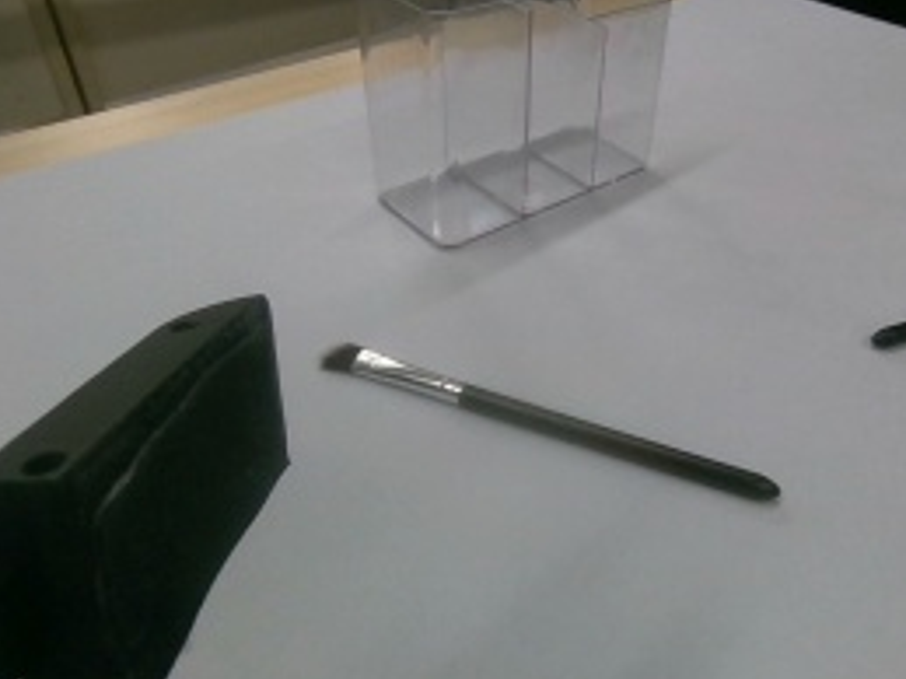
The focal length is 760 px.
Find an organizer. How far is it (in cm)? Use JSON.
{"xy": [512, 40], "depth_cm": 28.4}
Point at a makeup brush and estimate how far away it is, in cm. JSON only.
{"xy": [351, 358], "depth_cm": 26.2}
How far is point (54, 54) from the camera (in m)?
1.264
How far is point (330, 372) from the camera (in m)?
0.258
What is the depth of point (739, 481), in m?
0.223
